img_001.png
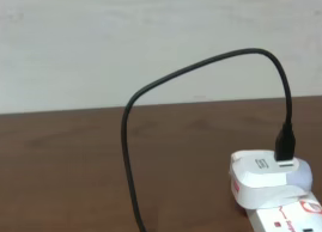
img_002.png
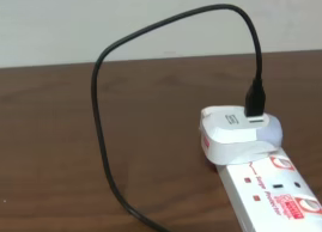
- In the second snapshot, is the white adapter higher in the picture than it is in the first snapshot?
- yes
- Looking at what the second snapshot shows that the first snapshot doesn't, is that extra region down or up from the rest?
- down
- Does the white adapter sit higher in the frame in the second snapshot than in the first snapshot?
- yes
